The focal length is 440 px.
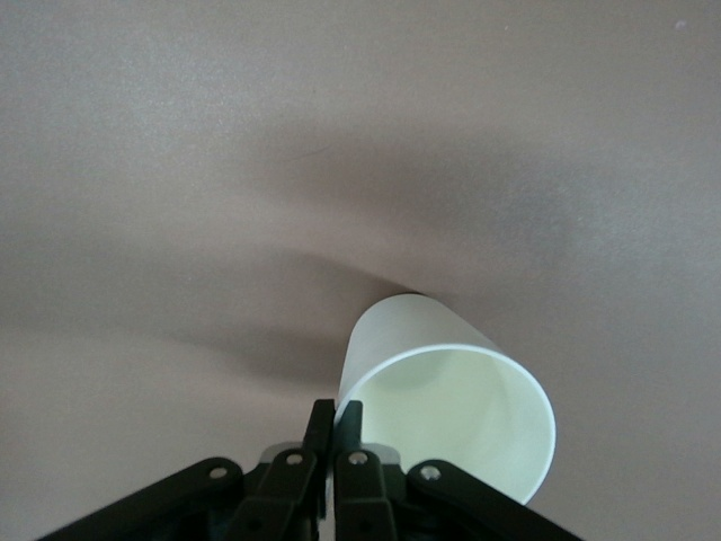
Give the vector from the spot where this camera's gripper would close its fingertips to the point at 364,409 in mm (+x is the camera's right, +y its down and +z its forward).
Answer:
(11, 7, 59)

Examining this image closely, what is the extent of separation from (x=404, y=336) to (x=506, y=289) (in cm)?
8.9

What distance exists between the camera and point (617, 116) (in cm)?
20.1

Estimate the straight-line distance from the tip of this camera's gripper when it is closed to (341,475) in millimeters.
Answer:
54

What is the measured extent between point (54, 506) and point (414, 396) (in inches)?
7.89

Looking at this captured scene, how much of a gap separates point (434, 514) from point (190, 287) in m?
0.151

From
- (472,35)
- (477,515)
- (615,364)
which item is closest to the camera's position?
(477,515)

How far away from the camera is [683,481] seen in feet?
0.870

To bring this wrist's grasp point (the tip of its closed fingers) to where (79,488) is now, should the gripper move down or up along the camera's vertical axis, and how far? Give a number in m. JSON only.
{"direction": "down", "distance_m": 0.051}

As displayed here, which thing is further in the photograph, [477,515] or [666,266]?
[666,266]

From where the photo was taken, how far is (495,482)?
0.168 m

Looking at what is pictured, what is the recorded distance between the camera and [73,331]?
206 mm

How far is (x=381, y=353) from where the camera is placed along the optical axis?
5.84 inches

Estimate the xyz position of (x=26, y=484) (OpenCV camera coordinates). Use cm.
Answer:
(-17.6, 10.9, 22.6)

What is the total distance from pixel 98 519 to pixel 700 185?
0.893 ft

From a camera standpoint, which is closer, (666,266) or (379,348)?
(379,348)

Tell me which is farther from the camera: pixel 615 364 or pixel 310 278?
pixel 615 364

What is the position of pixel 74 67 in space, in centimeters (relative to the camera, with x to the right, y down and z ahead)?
(-11.8, -8.5, 17.6)

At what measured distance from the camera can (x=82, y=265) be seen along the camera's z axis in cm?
19.8

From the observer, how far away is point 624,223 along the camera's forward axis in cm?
21.6

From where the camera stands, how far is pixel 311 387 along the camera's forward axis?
0.225 metres

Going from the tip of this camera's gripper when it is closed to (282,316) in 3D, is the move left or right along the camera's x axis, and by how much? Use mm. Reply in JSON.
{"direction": "left", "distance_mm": 30}

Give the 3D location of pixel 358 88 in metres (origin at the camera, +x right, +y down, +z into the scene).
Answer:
(-0.002, -0.081, 0.188)

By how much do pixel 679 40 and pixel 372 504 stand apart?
0.232 m

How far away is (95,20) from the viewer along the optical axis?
173 mm

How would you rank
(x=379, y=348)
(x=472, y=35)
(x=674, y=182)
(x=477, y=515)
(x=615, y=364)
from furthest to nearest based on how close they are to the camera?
1. (x=615, y=364)
2. (x=674, y=182)
3. (x=472, y=35)
4. (x=379, y=348)
5. (x=477, y=515)

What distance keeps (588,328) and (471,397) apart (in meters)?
0.079
